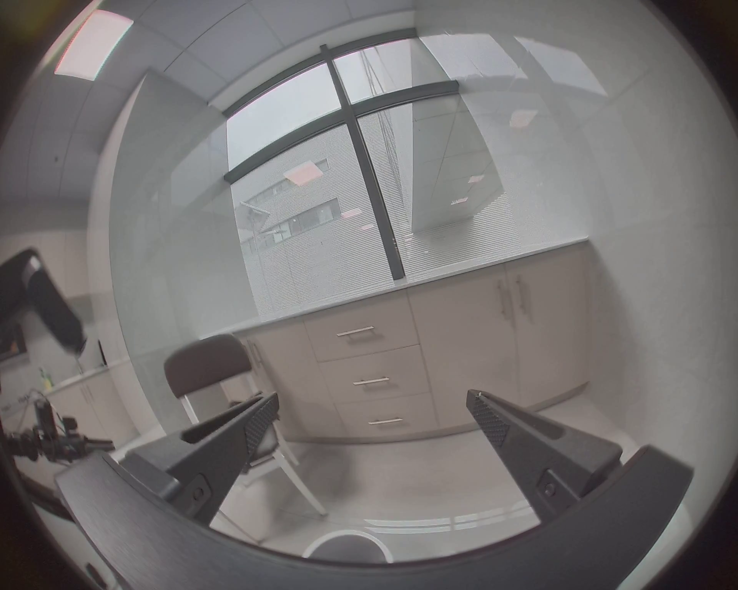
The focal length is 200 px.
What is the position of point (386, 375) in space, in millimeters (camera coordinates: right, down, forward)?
(71, 325, 774)

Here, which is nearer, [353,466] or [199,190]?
[353,466]

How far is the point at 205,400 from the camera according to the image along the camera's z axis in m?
0.88

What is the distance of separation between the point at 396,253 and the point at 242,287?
1.21m

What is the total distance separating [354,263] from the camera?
1247 mm

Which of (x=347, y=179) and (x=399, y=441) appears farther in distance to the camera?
(x=347, y=179)

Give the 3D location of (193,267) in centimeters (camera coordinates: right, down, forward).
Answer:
(-113.5, -18.1, 101.6)

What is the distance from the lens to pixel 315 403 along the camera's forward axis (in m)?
0.88

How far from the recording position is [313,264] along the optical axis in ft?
4.33

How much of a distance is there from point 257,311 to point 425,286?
1396 mm

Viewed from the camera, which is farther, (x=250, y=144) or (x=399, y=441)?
(x=250, y=144)

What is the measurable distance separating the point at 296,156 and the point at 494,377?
5.817ft

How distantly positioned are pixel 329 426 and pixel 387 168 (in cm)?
149.2

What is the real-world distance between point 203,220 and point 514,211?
210.2 cm

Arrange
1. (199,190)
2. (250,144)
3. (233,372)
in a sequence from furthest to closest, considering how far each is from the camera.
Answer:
(250,144) → (199,190) → (233,372)

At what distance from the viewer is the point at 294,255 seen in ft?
4.42

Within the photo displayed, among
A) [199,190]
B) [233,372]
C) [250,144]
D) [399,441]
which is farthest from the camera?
[250,144]

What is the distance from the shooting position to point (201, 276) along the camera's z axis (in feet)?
3.50

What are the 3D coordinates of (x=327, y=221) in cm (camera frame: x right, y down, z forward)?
(-27.1, -48.0, 124.4)

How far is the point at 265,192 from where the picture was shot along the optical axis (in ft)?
4.32

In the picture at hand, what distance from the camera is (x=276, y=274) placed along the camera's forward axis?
1.41 m

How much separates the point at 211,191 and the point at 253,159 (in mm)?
417

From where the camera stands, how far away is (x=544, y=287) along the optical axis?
59.2 centimetres
